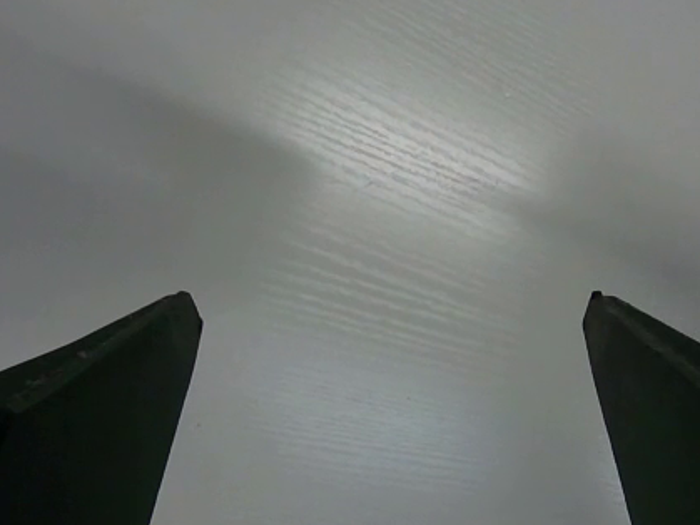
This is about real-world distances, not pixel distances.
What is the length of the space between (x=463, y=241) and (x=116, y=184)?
0.142 meters

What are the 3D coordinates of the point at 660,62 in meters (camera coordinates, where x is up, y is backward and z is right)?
(0.094, -0.289, 0.146)

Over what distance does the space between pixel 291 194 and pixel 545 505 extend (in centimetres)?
21.8

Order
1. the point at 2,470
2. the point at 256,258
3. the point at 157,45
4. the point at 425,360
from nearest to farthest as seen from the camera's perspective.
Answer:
the point at 2,470 → the point at 157,45 → the point at 256,258 → the point at 425,360

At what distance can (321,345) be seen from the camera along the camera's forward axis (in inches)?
11.11

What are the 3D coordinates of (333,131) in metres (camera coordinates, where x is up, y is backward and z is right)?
(0.052, -0.258, -0.006)

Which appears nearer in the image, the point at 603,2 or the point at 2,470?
the point at 2,470

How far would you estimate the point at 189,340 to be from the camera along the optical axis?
0.148 m

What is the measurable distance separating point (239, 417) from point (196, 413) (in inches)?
0.69

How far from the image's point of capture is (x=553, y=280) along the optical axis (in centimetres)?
30.6

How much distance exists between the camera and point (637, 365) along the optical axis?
0.358 feet

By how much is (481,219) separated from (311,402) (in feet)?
0.356

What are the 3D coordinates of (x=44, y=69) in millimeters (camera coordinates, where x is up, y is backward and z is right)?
(65, -226, -102)

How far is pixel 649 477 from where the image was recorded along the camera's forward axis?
4.15 inches

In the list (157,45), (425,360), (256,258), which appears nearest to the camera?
(157,45)

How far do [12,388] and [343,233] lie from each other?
18.3 centimetres

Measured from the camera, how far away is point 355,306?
0.925 ft

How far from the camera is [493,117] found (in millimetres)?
275

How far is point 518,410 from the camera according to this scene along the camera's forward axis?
1.057ft

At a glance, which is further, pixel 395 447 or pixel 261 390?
pixel 395 447

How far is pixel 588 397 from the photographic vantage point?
1.092 ft

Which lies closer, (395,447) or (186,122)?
(186,122)

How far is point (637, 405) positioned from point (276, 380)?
191mm
